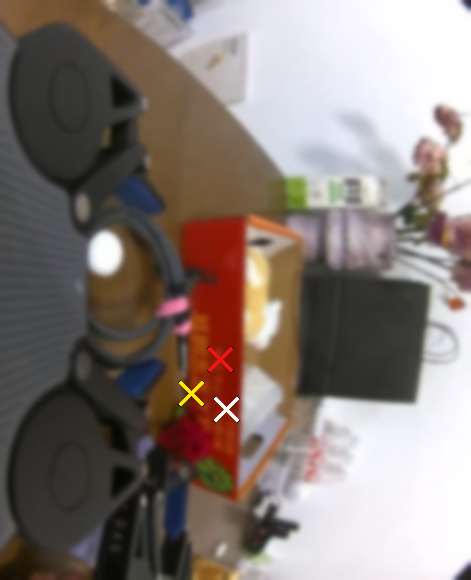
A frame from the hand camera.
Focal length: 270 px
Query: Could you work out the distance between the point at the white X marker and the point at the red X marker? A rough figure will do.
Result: Close to 0.05 meters.
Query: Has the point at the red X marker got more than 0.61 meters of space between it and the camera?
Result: No
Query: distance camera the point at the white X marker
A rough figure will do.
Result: It's about 0.25 meters away.
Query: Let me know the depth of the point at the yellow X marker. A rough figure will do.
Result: I'd say 0.27 meters.
